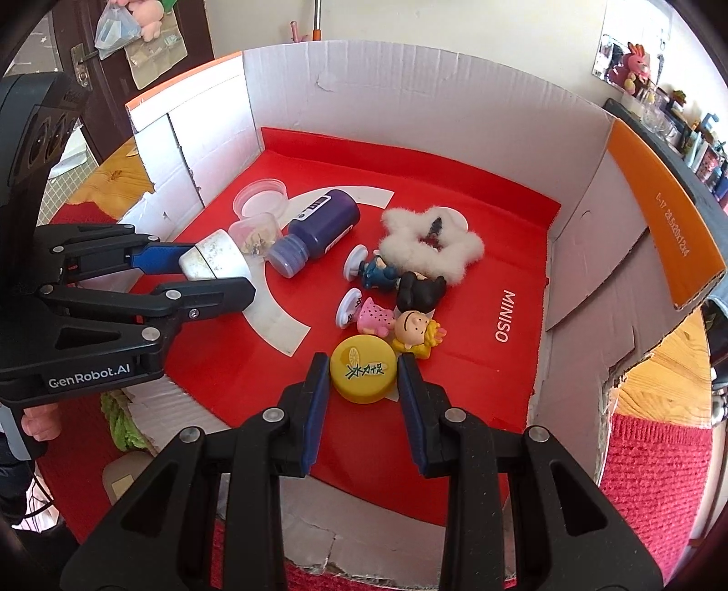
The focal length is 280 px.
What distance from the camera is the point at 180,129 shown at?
144 mm

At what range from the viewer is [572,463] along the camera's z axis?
4.8cm

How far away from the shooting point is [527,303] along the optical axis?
0.145m

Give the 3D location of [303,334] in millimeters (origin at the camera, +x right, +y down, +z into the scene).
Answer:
(-29, 23, 138)

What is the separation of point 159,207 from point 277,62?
0.143 metres

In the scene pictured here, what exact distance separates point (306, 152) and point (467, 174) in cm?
13.3

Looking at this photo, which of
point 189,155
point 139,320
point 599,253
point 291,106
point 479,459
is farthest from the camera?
point 291,106

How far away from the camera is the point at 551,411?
101 mm

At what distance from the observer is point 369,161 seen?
0.661ft

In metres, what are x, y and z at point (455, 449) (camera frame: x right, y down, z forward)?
(0.026, 0.044, 0.065)

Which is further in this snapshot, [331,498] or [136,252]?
[136,252]

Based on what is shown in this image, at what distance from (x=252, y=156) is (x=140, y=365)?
0.722ft

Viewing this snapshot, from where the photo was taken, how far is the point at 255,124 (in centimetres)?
21.1

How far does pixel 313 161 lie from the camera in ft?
0.721

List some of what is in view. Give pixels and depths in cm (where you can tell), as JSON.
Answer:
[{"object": "red cloth", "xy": [656, 477]}, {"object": "yellow bottle cap", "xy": [361, 370], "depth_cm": 11.4}, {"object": "white fluffy star", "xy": [432, 245], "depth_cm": 16.1}]

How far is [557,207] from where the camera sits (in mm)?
154

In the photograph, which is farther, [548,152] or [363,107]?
[363,107]

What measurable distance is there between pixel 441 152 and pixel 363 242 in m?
0.087
